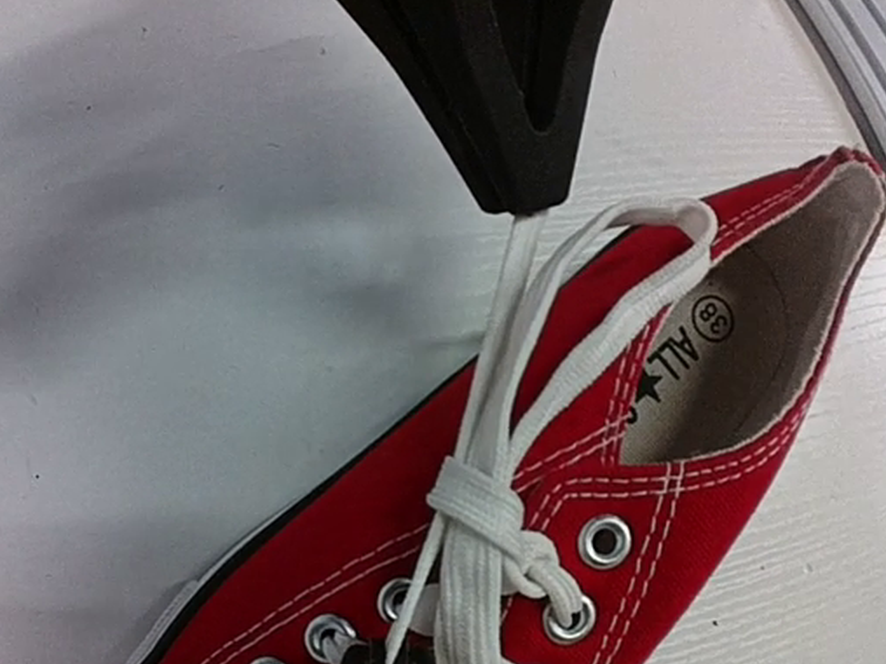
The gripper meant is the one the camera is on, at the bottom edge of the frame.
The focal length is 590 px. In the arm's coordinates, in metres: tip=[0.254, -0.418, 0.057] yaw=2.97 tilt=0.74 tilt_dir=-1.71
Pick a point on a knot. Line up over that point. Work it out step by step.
Knot: pixel (478, 504)
Where the gripper would land: (401, 621)
Offset right in the image ≈ 0.015 m
Offset up in the image ≈ 0.027 m
Image right, in the arm's axes = (cos(yaw), sin(yaw)) = (cos(2.97), sin(2.97)) = (-0.985, 0.171)
Image up, in the arm's axes = (-sin(yaw), cos(yaw)) = (-0.171, -0.985)
Move = offset right · image right + offset up · image up = 0.015 · (-0.985, 0.171) + 0.027 · (-0.171, -0.985) = (-0.019, -0.024) m
New position = tip + move = (0.254, -0.418) + (-0.019, -0.024) = (0.235, -0.442) m
Length of the move = √((-0.019)² + (-0.024)²) = 0.031 m
Lined up to begin with (within 0.02 m)? 0.031 ≥ 0.02, so no
